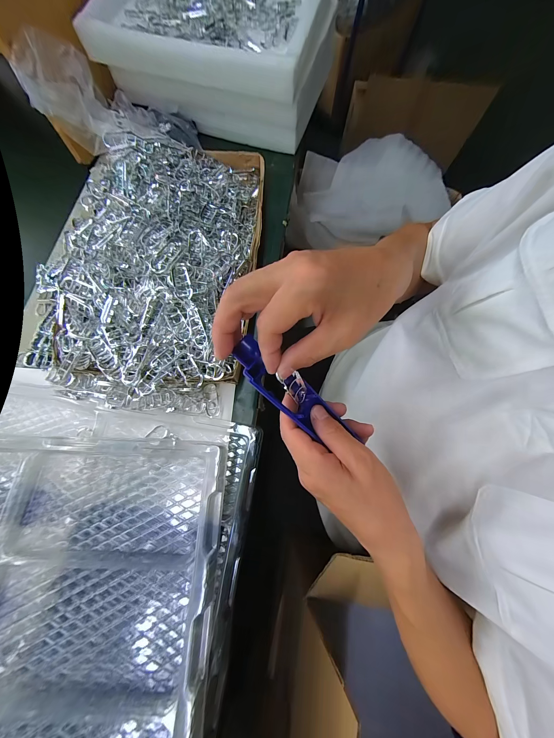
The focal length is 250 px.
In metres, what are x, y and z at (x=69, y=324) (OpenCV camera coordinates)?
(-0.282, -0.060, 0.339)

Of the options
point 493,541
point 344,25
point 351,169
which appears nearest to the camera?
point 493,541

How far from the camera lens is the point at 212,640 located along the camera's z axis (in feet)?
0.828

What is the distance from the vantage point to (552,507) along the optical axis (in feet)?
0.578

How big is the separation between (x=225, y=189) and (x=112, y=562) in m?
0.538

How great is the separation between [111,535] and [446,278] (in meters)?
0.474

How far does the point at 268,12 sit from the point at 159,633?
888mm

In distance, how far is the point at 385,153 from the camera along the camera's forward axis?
891 mm

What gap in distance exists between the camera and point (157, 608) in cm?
24.7

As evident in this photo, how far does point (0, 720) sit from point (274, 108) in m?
0.798

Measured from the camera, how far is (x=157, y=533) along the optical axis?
0.266 meters

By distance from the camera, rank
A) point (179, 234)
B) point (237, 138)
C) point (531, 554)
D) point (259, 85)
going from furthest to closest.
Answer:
point (237, 138) > point (259, 85) > point (179, 234) > point (531, 554)

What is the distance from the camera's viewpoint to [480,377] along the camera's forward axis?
0.227 meters

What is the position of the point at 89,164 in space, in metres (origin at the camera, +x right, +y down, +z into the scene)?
(-0.351, -0.383, 0.466)

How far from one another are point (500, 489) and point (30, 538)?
1.485 ft

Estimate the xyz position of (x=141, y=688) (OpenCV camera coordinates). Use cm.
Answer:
(-12.2, 28.6, 22.3)

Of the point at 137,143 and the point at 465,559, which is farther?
the point at 137,143

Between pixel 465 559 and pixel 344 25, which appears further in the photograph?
pixel 344 25

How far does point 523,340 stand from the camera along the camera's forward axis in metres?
0.195

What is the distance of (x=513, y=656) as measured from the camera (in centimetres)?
20.2

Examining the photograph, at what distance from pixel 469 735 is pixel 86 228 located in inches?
28.33

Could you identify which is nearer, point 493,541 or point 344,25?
point 493,541

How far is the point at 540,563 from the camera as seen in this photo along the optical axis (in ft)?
0.589
